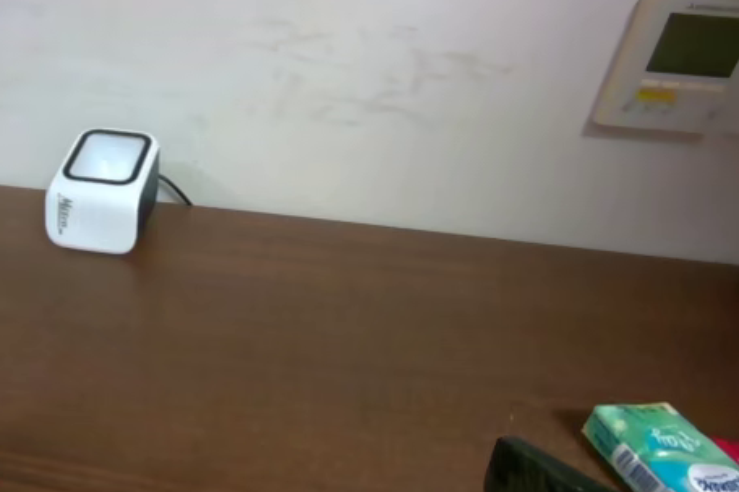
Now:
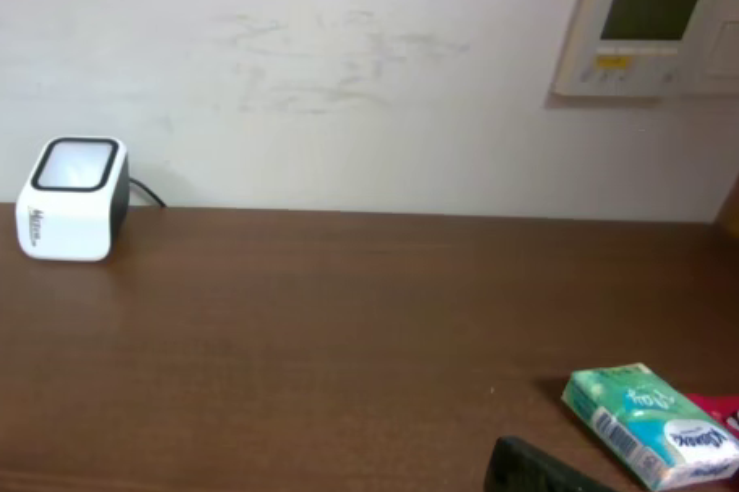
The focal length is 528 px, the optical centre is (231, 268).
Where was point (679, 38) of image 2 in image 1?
[727, 75]
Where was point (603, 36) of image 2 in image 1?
[649, 68]
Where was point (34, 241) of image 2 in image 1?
[61, 230]
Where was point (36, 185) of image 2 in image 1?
[67, 174]
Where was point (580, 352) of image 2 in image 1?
[604, 386]
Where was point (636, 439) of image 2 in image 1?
[658, 479]
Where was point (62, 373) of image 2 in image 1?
[81, 362]
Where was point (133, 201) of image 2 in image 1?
[161, 197]
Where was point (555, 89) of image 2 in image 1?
[594, 118]
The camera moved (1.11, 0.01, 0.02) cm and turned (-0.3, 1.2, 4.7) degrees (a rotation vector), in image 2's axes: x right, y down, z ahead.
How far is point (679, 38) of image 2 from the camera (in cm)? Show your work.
Same point in image 1: (727, 75)
Lens distortion: small
Corrected for the turn = (727, 75) rotated by (0.3, -1.2, -4.7) degrees = (690, 37)
Disparity in x = 690 − 679 = 11 px
Pixels from centre = 690 − 231 = 459 px
Depth = (focal length × move right − pixels from centre × move ahead) / disparity = (528 × 1.11 − 459 × 0.02) / 11 = (586.08 − 9.18) / 11 = 576.9 / 11 = 52.4 cm
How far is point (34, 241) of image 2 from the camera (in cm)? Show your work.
Same point in image 1: (61, 230)
Lens distortion: small
Corrected for the turn = (61, 230) rotated by (0.3, -1.2, -4.7) degrees = (46, 242)
Disparity in x = 46 − 34 = 12 px
Pixels from centre = 46 − 231 = -185 px
Depth = (focal length × move right − pixels from centre × move ahead) / disparity = (528 × 1.11 − (-185) × 0.02) / 12 = (586.08 − (-3.7)) / 12 = 589.78 / 12 = 49.1 cm
